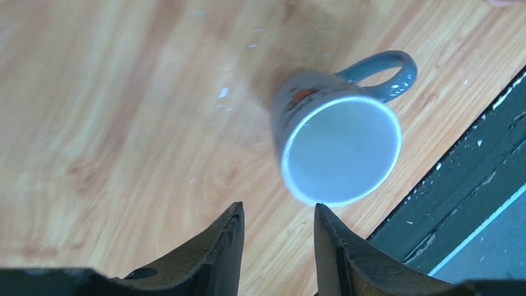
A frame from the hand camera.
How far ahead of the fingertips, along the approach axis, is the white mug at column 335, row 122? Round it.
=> 7cm or so.
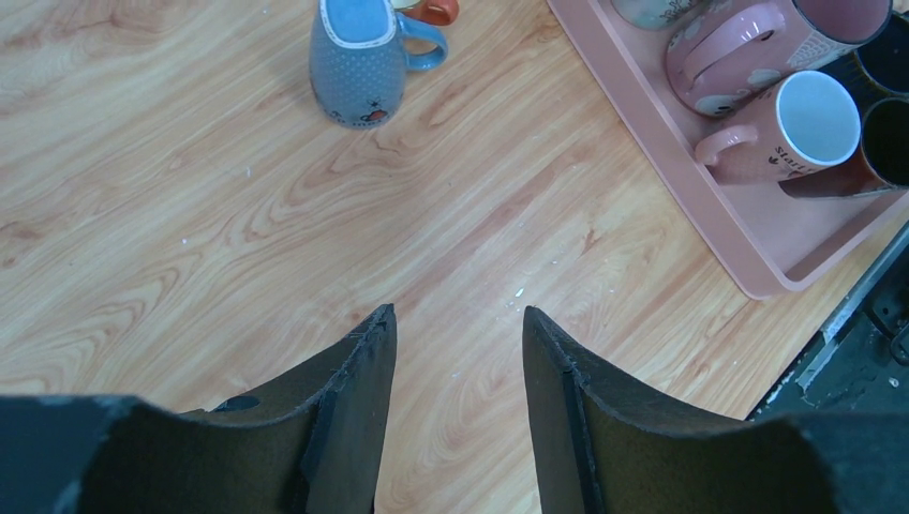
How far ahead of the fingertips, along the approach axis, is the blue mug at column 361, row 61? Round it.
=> 19cm or so.
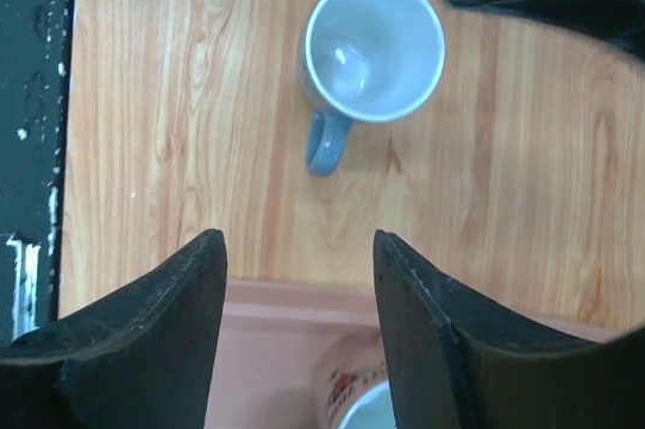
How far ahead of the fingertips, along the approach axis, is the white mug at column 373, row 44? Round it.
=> 17cm or so.
